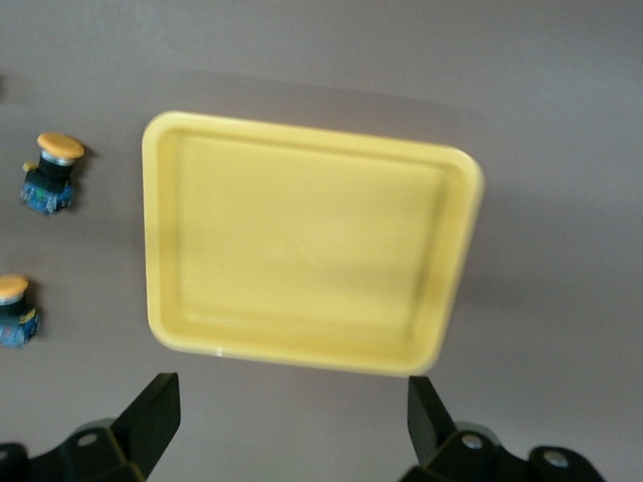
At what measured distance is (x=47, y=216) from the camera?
427 mm

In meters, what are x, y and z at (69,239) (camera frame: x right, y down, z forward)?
(-0.288, -0.003, 0.436)

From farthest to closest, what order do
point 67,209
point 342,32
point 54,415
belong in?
point 54,415
point 67,209
point 342,32

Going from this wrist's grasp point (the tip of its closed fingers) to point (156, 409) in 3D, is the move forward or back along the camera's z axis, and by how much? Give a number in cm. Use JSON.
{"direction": "back", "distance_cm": 3.5}

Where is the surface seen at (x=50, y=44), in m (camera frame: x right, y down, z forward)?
(-0.262, -0.190, 0.369)

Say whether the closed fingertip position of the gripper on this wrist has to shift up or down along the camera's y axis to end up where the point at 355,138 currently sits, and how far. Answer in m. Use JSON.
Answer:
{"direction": "up", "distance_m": 0.161}

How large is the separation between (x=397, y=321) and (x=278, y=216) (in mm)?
187

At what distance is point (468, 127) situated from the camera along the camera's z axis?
38.6 centimetres

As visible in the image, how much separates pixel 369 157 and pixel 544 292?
0.26 m

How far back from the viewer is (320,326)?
46.6 cm

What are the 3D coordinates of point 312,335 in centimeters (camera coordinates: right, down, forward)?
(-1.3, 11.2, 46.9)

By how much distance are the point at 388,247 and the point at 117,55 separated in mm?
334

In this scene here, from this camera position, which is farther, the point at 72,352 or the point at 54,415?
the point at 54,415

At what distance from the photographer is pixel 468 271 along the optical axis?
0.44 m

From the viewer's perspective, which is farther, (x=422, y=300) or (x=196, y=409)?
(x=196, y=409)

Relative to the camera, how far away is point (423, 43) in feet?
1.19

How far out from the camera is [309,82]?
0.38 metres

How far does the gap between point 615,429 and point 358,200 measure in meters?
0.46

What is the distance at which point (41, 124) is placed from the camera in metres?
0.39

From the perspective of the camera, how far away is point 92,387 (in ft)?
1.65

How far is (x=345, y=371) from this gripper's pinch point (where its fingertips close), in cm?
33.9

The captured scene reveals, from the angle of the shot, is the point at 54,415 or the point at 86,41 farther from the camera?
the point at 54,415

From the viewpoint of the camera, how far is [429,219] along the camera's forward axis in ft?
1.38

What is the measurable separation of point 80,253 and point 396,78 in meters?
0.39

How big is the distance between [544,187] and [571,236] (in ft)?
0.22

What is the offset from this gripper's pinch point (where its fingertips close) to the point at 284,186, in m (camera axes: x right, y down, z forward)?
(-0.030, -0.119, 0.246)

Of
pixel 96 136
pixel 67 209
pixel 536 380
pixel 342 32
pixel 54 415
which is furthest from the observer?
pixel 54 415
